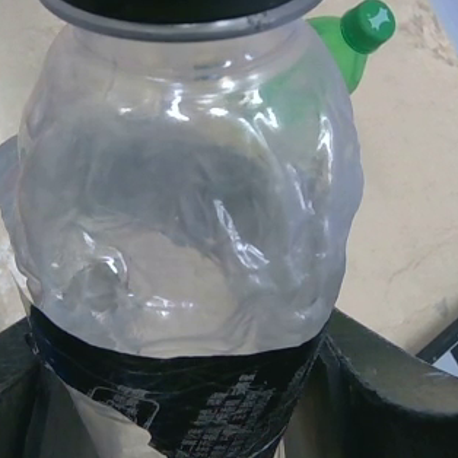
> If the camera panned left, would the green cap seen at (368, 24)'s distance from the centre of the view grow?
Yes.
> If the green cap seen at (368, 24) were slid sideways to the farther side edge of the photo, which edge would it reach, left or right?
Left.
